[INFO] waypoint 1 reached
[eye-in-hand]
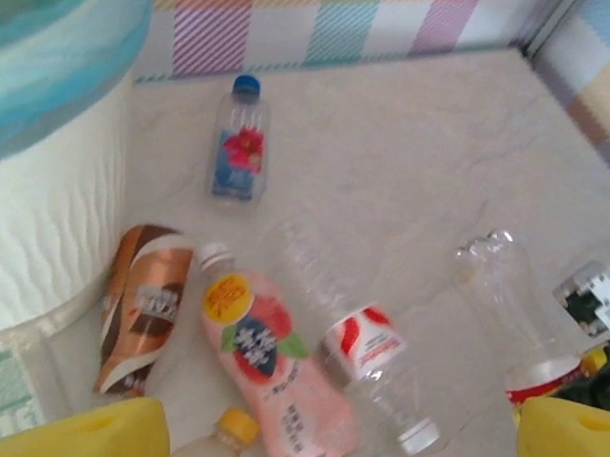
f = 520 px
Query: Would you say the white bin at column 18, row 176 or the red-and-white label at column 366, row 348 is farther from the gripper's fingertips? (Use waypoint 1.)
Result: red-and-white label
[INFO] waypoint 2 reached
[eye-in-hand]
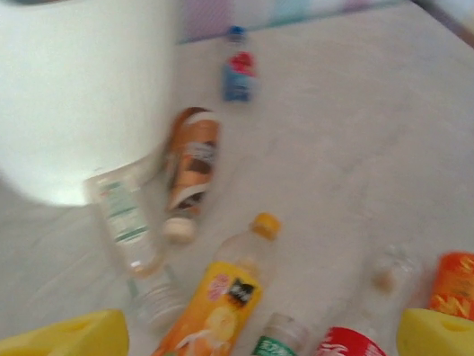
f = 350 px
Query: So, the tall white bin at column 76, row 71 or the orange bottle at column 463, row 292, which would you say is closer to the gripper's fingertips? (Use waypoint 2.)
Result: tall white bin
